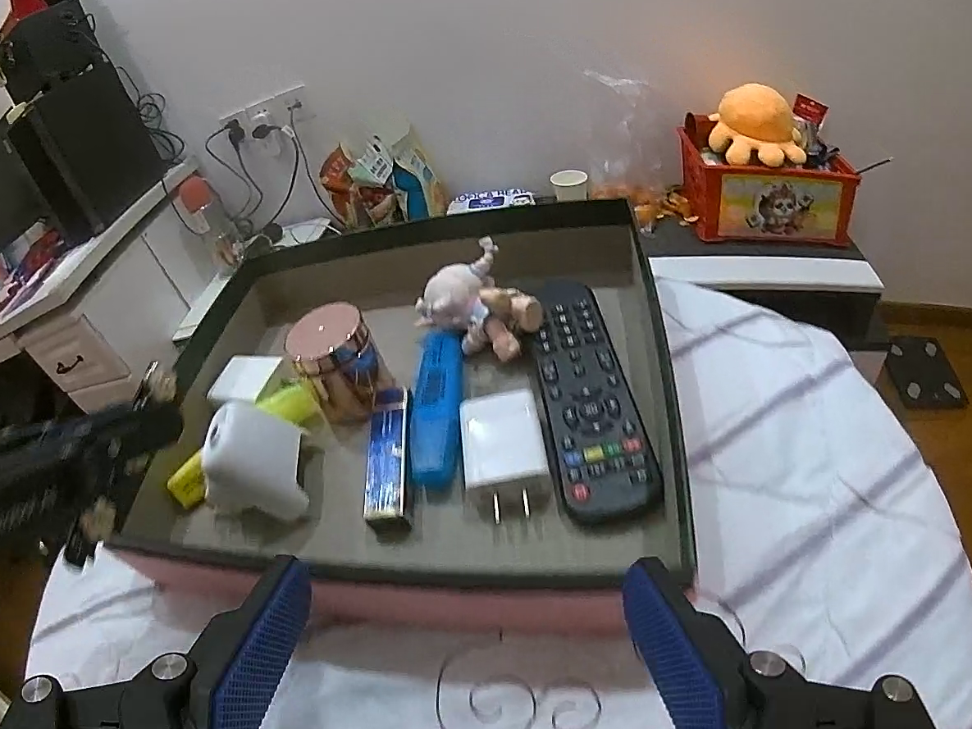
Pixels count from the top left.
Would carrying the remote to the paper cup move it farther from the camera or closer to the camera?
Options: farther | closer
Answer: farther
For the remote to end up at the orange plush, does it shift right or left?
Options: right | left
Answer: right
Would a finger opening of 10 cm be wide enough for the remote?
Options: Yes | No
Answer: Yes
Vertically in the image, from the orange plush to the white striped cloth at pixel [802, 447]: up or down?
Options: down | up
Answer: down
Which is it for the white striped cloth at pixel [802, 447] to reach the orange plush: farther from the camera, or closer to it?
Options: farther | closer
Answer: farther
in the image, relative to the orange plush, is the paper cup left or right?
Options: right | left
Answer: left
